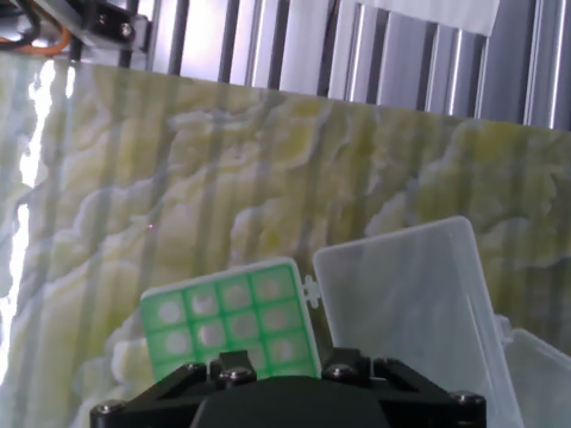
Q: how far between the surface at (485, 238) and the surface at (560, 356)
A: 10.6cm.
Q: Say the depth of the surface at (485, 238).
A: 41.8cm.
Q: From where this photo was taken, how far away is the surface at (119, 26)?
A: 41.5cm.
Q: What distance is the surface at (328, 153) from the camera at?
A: 42.2cm.
